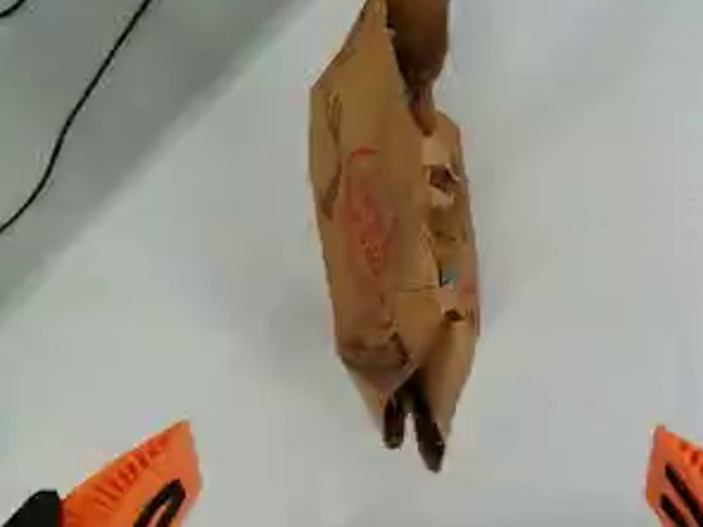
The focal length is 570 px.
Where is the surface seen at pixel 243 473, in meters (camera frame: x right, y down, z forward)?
(-0.155, 0.304, 0.816)

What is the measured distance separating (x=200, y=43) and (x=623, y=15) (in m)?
0.527

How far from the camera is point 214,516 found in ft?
2.719

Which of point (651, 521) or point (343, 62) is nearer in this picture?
point (343, 62)

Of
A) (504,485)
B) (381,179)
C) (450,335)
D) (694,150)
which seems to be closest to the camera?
(450,335)

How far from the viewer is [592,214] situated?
0.712 metres

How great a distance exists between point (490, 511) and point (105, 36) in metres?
0.815

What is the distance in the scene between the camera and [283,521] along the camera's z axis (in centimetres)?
81.2

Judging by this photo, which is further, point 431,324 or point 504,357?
point 504,357

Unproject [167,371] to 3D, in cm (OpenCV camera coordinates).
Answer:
(-25.6, 15.5, 82.3)

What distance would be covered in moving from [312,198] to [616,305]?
42.5 cm

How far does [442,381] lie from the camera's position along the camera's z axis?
0.446 m

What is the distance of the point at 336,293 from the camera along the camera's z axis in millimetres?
730

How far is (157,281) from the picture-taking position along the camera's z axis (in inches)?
32.06

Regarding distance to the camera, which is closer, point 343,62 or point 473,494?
point 343,62

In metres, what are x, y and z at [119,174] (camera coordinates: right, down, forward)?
(-0.303, -0.114, 0.811)

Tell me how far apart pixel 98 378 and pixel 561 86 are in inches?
29.16

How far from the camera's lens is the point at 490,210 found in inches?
28.86

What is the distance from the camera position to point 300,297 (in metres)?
0.783

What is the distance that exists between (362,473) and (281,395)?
16.0cm

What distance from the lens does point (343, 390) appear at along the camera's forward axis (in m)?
0.783

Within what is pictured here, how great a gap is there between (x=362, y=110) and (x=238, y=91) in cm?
32.5

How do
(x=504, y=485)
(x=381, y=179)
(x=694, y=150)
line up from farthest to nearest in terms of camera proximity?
(x=504, y=485) > (x=694, y=150) > (x=381, y=179)
